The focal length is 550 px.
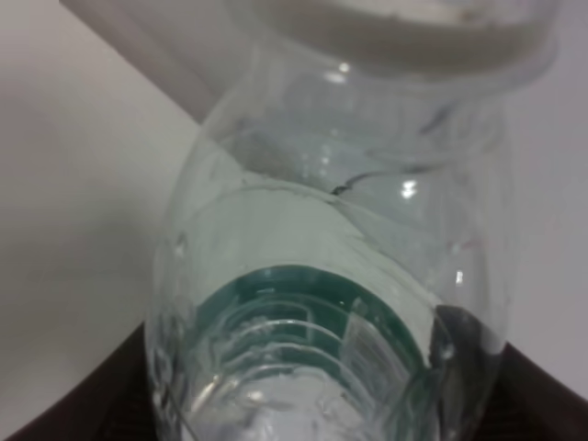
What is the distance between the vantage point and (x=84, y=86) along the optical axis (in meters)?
0.291

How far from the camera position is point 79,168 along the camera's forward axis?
0.269 meters

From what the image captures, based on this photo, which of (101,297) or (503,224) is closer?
(101,297)

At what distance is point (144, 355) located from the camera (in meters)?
0.108

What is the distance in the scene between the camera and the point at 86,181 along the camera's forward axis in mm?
268

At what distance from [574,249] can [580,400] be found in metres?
0.224

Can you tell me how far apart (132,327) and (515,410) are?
19.3 cm

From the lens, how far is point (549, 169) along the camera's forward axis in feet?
0.884

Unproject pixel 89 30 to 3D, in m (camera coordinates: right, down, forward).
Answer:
(-0.111, -0.107, 0.308)

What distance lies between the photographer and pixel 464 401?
0.361 ft

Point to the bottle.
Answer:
(341, 276)

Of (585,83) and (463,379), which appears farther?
(585,83)

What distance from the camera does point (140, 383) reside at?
0.344 ft

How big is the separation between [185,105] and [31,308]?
0.143 metres

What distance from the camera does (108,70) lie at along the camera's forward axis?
0.995ft

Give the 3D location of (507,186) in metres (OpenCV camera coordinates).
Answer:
(0.111, -0.020, 0.287)

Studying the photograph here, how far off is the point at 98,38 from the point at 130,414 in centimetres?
26.1
